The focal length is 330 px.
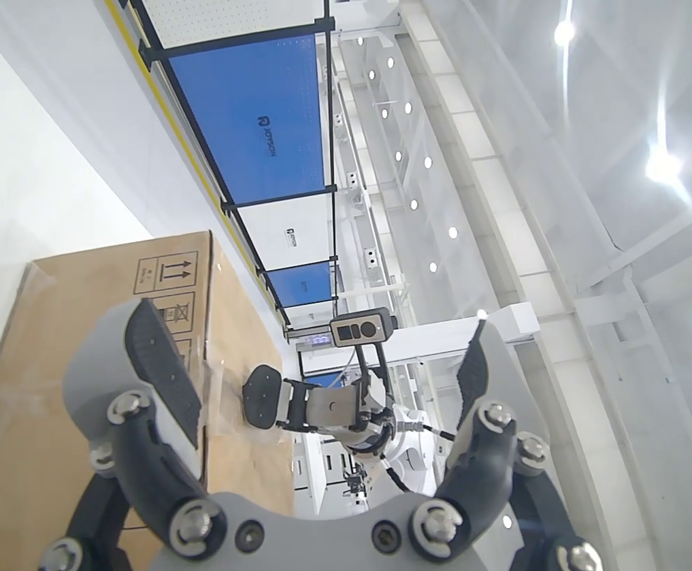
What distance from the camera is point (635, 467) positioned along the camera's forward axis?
4.530 m

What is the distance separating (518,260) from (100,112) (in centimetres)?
592.7

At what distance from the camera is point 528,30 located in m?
5.337

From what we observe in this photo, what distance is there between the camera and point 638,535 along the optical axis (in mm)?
4310

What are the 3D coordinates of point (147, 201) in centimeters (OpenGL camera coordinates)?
(-104.1, 45.0, -163.8)

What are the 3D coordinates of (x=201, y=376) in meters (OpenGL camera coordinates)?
(-0.094, -0.059, -0.201)

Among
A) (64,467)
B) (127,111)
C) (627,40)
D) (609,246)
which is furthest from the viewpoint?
(609,246)

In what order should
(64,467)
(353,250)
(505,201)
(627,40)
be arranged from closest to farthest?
(64,467)
(627,40)
(505,201)
(353,250)

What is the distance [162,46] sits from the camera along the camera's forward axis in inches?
72.63

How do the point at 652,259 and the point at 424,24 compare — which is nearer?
the point at 652,259

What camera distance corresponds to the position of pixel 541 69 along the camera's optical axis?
17.437 feet

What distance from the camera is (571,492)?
5114 millimetres

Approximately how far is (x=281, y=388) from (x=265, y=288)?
426.2 centimetres

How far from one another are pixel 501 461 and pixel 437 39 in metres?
9.305

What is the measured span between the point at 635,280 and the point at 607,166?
1.641 m

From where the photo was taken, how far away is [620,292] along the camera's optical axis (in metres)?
4.907

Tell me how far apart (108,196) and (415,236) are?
26.765 feet

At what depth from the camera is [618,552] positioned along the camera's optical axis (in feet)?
13.832

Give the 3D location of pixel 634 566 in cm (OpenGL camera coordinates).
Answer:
(415.3, -398.0, -415.7)

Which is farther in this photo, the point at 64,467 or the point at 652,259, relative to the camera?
the point at 652,259

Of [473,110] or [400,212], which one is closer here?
[473,110]

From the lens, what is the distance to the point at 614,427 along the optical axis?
4.803 metres

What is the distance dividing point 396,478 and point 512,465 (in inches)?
12.02
